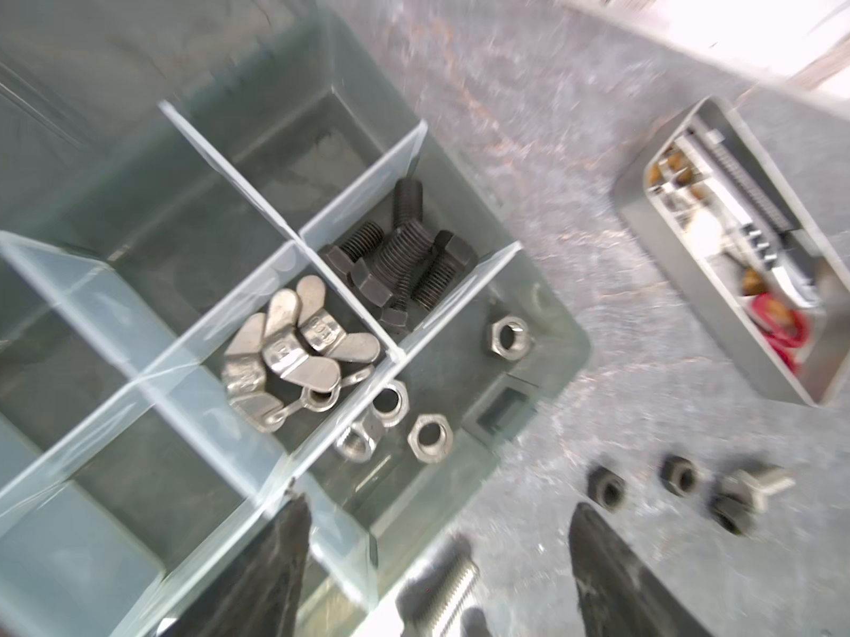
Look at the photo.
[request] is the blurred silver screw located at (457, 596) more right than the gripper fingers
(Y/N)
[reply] Y
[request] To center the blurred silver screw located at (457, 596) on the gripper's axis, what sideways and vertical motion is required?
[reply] right: 0.011 meters; down: 0.128 meters
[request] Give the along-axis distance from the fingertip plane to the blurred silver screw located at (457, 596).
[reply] approx. 0.048 meters
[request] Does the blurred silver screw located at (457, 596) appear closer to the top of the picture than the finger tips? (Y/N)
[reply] N
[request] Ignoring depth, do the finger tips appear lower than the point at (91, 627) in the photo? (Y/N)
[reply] N
